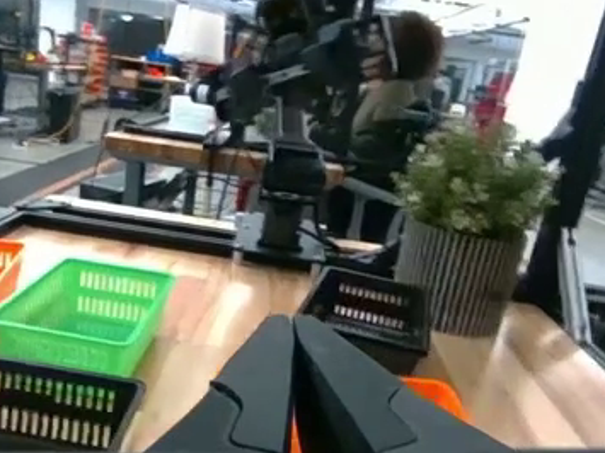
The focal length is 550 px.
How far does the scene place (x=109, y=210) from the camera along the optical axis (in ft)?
2.817

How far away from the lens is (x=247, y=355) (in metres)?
0.083

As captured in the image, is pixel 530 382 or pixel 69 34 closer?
pixel 530 382

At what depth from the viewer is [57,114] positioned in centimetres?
498.4

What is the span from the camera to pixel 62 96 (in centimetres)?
490.7

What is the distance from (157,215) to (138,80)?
4269 mm

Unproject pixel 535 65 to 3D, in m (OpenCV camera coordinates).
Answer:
(1.580, -1.097, 3.973)

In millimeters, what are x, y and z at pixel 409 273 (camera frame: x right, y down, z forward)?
(122, 55, 652)

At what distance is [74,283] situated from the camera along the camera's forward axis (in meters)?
0.536

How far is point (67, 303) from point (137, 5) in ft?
15.300

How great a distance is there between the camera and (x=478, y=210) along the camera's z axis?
600mm

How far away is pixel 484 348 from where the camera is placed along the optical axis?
0.624m

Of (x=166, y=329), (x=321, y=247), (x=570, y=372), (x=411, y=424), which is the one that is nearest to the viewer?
(x=411, y=424)

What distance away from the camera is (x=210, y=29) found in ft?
7.902

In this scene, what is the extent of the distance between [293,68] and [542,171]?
28.5 cm

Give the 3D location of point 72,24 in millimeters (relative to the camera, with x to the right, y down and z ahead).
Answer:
(-1997, -1751, 4646)

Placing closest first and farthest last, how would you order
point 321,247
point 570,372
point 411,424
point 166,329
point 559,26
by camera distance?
point 411,424 < point 166,329 < point 570,372 < point 321,247 < point 559,26

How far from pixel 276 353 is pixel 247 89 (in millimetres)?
558

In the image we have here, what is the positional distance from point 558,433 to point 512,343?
6.85 inches

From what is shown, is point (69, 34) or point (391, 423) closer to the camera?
point (391, 423)

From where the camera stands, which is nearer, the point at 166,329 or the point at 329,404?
the point at 329,404

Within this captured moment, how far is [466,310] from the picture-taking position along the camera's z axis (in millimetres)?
632

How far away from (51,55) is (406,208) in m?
4.889
